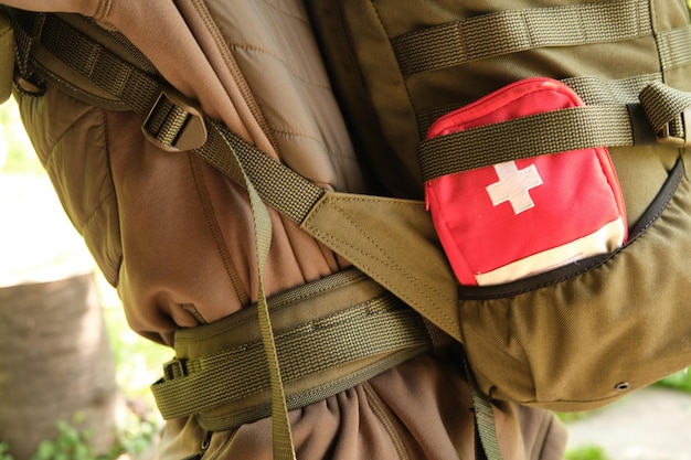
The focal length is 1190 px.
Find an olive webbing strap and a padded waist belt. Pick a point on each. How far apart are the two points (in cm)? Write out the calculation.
Olive webbing strap: at (527, 138), depth ≈ 69.6 cm
Padded waist belt: at (305, 344), depth ≈ 70.8 cm
Offset across the image ≈ 17.9 cm
Depth offset = 70.8 - 69.6 = 1.2 cm
Total distance = sqrt(offset across the image^2 + depth offset^2) = sqrt(17.9^2 + 1.2^2) = 17.9 cm
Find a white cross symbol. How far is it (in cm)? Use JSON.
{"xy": [514, 185], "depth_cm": 69.5}
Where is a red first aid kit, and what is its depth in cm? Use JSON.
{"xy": [524, 198], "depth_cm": 69.2}
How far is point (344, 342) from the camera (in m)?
0.713
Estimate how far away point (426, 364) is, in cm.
76.6
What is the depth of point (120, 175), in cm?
70.3
